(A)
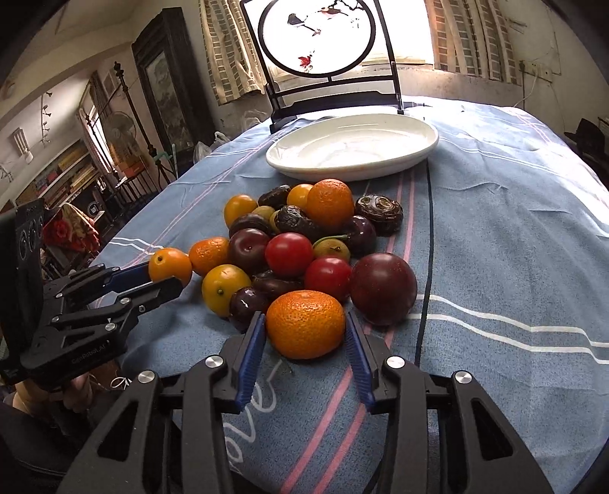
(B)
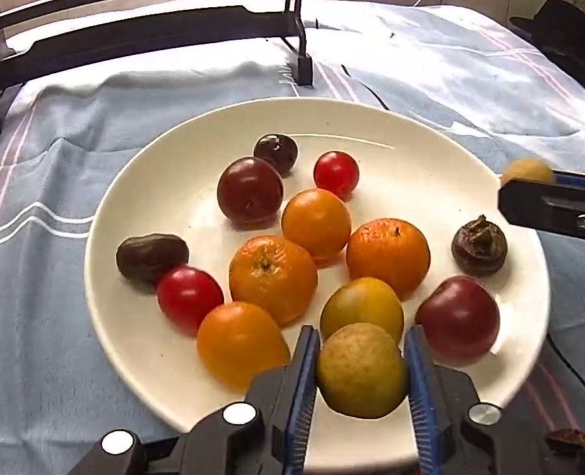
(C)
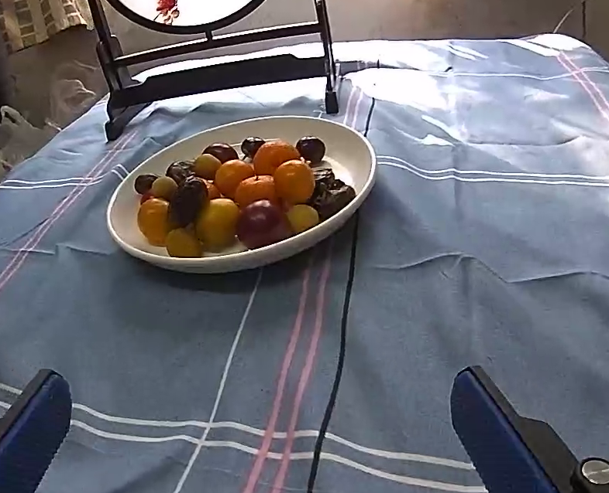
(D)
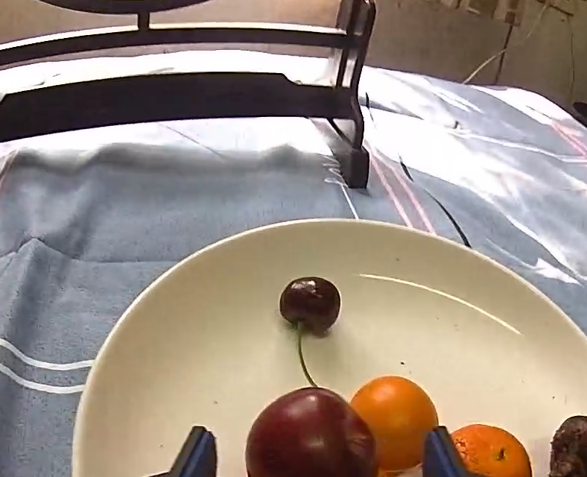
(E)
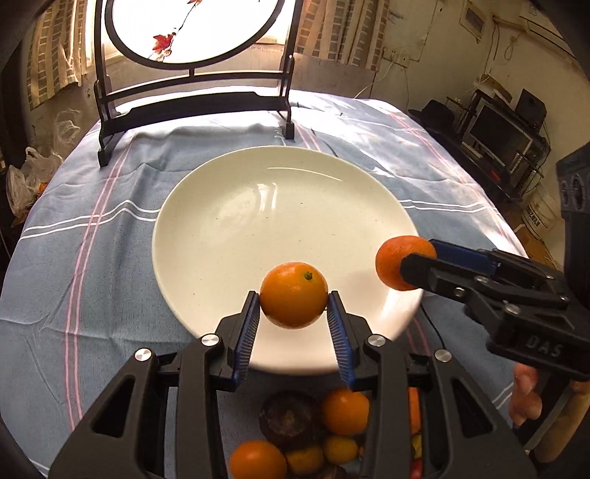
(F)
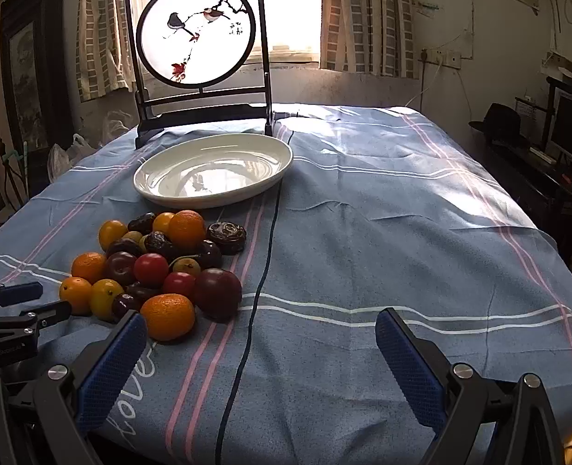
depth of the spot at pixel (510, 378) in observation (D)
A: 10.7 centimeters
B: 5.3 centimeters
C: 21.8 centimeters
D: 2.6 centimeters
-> C
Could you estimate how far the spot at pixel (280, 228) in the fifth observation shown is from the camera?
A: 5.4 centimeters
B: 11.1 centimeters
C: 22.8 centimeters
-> C
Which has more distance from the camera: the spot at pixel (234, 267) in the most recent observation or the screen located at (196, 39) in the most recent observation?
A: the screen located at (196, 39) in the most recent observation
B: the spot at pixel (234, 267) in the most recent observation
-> A
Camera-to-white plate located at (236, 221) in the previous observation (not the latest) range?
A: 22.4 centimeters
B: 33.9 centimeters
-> A
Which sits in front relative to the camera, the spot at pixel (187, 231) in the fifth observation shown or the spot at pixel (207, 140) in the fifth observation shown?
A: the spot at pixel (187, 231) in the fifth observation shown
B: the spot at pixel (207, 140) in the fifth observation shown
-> A
